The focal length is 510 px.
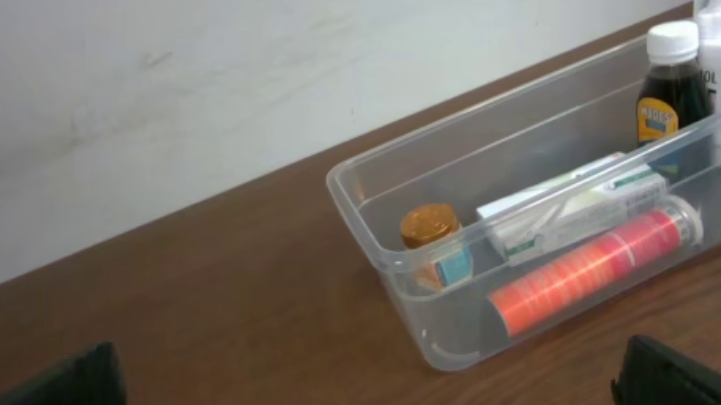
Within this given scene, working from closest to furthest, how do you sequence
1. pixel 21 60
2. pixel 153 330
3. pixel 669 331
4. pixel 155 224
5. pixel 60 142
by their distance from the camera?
pixel 669 331
pixel 153 330
pixel 21 60
pixel 60 142
pixel 155 224

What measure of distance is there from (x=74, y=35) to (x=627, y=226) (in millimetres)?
540

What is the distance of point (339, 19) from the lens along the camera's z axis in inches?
23.11

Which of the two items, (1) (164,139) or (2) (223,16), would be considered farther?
(1) (164,139)

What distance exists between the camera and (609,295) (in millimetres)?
314

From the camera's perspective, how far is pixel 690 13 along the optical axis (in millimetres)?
658

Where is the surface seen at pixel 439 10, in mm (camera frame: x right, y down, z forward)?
(96, -234, 612)

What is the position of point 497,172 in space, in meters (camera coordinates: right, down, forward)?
(0.106, -0.023, 0.391)

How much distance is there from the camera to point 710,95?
0.35 m

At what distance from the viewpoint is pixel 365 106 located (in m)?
0.64

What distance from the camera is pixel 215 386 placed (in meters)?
0.36

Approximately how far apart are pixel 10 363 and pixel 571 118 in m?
0.53

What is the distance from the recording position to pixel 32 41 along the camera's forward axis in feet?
1.71

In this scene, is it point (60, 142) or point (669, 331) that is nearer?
point (669, 331)

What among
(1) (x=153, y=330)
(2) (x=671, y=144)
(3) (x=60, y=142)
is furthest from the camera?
(3) (x=60, y=142)

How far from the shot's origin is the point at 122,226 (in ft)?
2.05

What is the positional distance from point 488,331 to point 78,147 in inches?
19.52

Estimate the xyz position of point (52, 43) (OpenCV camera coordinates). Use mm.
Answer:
(-316, -164, 525)

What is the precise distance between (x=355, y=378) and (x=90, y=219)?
43.5cm

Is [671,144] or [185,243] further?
[185,243]

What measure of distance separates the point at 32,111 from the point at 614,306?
581 millimetres

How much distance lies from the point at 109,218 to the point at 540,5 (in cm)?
59.5

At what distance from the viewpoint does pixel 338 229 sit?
0.48 metres
